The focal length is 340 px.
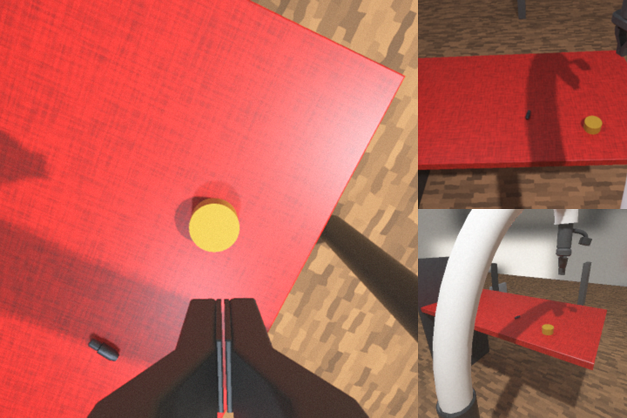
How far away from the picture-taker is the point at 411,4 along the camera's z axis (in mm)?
935

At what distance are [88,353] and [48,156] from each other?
23.6 cm

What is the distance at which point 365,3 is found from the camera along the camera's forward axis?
36.86 inches

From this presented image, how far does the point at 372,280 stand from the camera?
0.712 meters

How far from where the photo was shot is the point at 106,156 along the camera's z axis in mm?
354

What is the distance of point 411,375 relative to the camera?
4.022ft

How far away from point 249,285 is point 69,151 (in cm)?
24.1

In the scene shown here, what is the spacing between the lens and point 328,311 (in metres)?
1.168

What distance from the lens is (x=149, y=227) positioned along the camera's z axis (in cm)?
37.2

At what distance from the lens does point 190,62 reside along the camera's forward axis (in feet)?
1.083

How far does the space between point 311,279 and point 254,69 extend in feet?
3.089

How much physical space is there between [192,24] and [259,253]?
0.794ft

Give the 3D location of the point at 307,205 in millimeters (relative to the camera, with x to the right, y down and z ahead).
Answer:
(106, -4, 363)

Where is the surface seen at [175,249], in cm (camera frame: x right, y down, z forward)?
(-3.7, 4.5, 37.8)

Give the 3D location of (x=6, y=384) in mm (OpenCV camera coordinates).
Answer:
(-250, 217, 425)

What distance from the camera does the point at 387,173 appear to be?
1050mm
